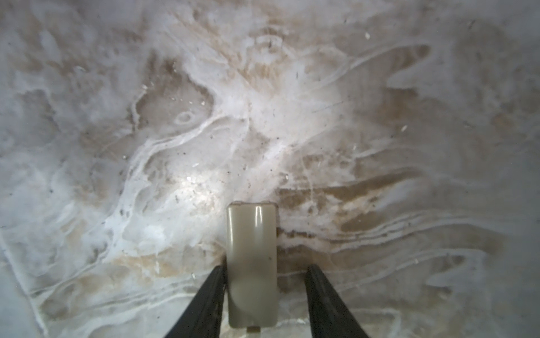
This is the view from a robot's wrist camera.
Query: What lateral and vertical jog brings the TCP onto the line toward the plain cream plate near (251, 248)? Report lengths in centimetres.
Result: left: 0.6 cm, then up: 1.7 cm
